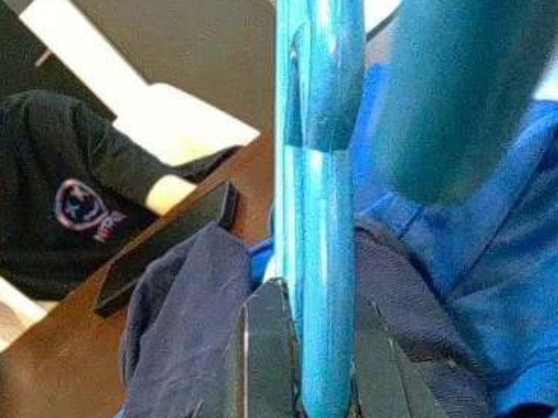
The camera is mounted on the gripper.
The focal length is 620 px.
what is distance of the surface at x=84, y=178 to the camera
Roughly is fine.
89cm.
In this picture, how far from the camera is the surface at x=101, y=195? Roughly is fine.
90cm.
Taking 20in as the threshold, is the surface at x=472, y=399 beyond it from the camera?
No.
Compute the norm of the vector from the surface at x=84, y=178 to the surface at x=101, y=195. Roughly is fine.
3cm.
